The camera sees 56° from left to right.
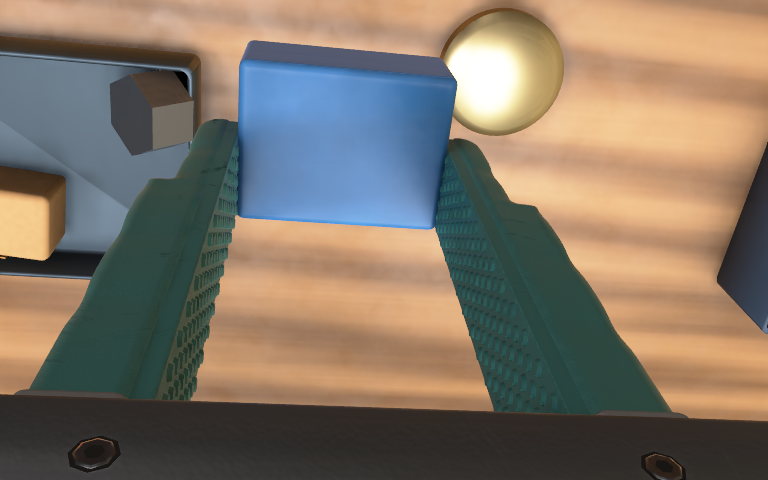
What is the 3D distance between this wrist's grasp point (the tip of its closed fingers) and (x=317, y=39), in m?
0.205

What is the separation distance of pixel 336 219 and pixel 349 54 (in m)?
0.045

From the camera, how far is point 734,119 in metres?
0.432

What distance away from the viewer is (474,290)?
156 millimetres

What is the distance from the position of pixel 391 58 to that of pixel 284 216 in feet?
0.172

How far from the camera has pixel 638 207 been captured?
455 mm

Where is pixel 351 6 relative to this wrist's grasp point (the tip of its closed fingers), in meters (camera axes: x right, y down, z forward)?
(-0.005, -0.105, 0.177)

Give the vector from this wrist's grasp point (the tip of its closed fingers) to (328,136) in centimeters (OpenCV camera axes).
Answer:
(-0.2, -0.7, -1.9)

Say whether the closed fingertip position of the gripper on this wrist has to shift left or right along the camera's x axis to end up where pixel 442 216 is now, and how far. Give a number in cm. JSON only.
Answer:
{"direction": "right", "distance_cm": 2.9}

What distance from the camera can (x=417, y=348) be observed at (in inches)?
19.42

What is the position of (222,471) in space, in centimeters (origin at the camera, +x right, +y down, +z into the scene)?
(-1.6, 2.2, 6.9)

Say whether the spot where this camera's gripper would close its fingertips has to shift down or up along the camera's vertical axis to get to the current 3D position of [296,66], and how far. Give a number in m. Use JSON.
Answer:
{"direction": "up", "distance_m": 0.023}

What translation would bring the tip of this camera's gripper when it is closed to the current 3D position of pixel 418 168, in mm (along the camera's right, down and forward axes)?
(22, 1, -13)

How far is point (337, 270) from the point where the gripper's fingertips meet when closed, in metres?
0.256

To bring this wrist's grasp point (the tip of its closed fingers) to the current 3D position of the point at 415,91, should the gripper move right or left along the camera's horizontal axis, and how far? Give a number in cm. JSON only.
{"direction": "right", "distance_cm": 2.1}

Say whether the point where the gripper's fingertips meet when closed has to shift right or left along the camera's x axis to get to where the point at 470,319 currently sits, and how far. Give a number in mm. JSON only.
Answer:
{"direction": "right", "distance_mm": 32}

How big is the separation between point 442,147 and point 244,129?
0.052m

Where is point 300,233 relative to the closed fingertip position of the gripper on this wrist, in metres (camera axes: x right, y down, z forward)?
(-0.039, 0.017, 0.238)

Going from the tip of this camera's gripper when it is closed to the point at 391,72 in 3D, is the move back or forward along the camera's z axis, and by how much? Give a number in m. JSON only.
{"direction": "back", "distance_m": 0.024}

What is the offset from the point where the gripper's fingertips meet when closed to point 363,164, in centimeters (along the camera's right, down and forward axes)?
(0.7, 0.0, -1.5)
